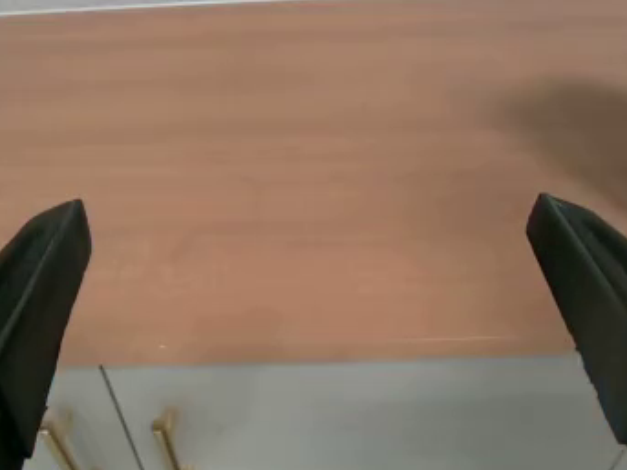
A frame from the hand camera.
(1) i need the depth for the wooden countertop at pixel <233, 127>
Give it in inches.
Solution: 21.8in from the camera.
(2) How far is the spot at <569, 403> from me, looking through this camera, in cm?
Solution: Approximately 43.1cm.
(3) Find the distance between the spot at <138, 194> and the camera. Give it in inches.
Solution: About 18.7in.
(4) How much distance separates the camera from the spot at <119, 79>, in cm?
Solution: The spot at <119, 79> sits about 63.3cm away.
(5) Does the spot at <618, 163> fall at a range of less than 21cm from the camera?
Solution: No.
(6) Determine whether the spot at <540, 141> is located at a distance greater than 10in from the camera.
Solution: Yes.
